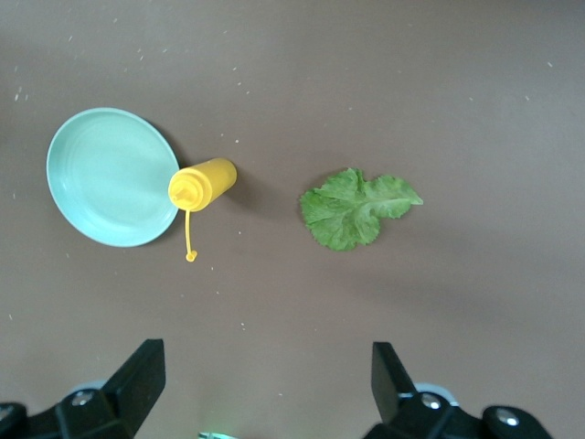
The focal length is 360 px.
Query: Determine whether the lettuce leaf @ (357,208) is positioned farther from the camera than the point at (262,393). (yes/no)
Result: no
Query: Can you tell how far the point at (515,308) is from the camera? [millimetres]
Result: around 546mm
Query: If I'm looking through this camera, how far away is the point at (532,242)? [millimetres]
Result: around 516mm
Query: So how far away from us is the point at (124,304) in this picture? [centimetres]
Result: around 58.6cm
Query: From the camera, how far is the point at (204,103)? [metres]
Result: around 0.490m
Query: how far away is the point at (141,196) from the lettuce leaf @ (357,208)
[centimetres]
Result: around 32.0cm
